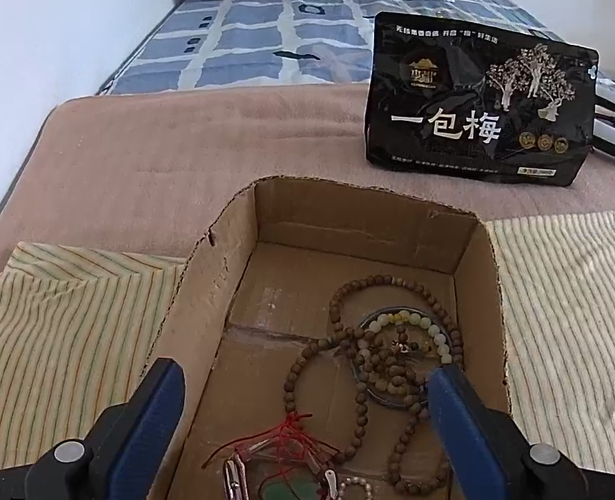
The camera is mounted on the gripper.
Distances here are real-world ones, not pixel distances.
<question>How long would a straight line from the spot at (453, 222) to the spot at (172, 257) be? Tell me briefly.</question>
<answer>approx 20.7 cm</answer>
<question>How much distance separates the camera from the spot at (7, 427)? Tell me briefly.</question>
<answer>About 21.3 cm.</answer>
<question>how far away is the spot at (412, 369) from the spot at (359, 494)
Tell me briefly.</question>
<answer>About 8.5 cm.</answer>
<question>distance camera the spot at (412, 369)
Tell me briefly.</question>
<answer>Estimated at 25.0 cm.</answer>
